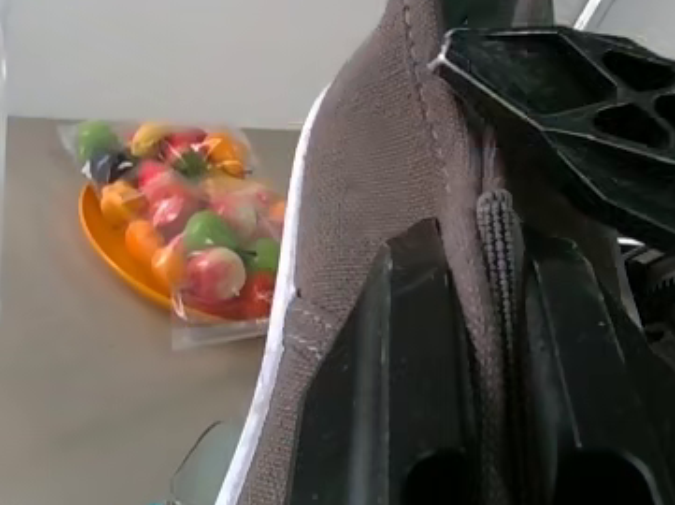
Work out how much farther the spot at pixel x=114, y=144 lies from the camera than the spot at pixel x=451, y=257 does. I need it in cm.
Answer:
42.5 centimetres.
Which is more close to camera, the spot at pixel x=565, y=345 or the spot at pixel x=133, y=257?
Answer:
The spot at pixel x=565, y=345.
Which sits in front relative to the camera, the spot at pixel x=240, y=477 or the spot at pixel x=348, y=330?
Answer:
The spot at pixel x=348, y=330.
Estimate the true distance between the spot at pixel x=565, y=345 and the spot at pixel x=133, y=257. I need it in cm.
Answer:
42.2 centimetres.
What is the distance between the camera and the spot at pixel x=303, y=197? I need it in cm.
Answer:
12.5 centimetres.
